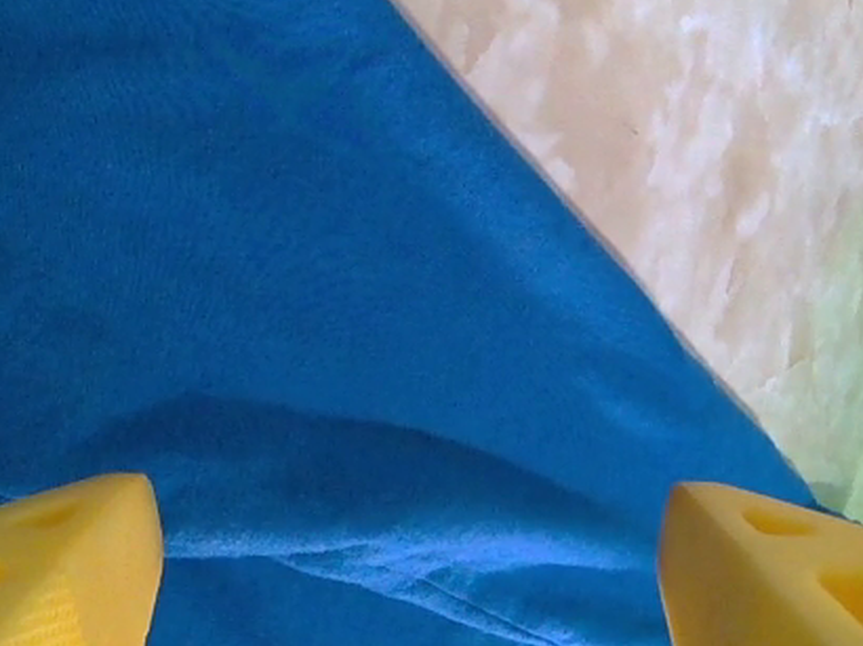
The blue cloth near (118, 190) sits 7.4 cm from the gripper's fingertips.
